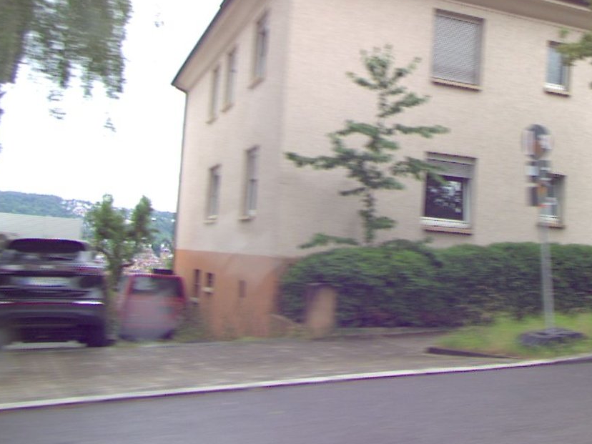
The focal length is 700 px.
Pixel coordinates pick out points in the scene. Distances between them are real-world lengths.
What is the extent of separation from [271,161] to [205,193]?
7311mm

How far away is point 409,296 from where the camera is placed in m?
12.0

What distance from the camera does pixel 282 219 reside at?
1381 cm

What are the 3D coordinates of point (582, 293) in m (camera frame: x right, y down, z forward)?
(5.67, 1.36, 13.53)

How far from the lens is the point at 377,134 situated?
1247cm

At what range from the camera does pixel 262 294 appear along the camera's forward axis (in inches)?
545

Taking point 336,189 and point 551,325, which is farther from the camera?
point 336,189

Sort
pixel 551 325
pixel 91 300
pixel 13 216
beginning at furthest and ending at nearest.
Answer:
pixel 13 216
pixel 91 300
pixel 551 325

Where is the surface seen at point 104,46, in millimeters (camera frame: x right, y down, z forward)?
(-2647, -2348, 10042)

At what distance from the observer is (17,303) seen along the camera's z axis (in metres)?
9.96

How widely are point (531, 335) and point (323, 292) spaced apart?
410cm

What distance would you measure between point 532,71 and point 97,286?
34.8ft

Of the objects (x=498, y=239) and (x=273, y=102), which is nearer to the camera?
(x=498, y=239)

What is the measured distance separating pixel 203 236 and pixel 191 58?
6132 millimetres

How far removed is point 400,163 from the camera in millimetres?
12958

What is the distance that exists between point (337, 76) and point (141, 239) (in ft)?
62.4

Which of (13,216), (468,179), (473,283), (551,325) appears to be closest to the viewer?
(551,325)

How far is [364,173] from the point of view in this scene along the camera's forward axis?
12.8 meters

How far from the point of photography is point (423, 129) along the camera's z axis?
12493mm

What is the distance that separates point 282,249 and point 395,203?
8.52 feet

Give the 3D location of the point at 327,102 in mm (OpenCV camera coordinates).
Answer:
(638, -2300, 14114)

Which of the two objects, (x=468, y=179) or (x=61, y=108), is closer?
(x=61, y=108)

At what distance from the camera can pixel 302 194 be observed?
13947 millimetres
